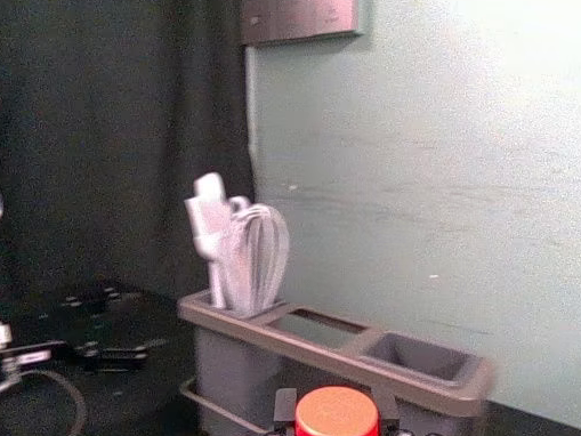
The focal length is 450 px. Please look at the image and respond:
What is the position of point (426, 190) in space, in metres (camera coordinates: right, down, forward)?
(0.247, -0.050, 0.813)

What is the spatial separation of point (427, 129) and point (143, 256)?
615 millimetres

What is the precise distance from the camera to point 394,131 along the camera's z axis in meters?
0.83

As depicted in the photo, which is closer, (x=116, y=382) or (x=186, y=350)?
(x=116, y=382)

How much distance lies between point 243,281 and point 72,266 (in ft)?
2.07

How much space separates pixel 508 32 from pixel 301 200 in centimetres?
48.5

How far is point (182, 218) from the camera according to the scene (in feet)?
3.19

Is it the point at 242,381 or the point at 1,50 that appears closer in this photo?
the point at 242,381

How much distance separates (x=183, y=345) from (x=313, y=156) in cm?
47.4

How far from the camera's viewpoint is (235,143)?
977mm

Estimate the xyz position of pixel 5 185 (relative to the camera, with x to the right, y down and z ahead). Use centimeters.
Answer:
(-47.7, -5.4, 76.2)

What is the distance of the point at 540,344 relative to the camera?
0.74 metres

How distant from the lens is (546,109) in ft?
2.25

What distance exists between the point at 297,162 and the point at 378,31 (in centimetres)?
29.9

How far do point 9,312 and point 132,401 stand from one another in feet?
1.29

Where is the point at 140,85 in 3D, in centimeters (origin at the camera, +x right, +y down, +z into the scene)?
(-28.2, -25.0, 86.6)

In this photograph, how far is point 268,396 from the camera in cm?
36.4

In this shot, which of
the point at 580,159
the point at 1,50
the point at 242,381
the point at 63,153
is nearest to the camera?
the point at 242,381

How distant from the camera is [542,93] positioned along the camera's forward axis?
0.69 metres

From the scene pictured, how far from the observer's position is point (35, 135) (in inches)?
30.53

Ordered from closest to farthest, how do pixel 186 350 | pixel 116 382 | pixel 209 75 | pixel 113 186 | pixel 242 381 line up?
pixel 242 381 < pixel 116 382 < pixel 186 350 < pixel 113 186 < pixel 209 75

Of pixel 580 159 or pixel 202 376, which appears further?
pixel 580 159

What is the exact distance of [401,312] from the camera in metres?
0.88
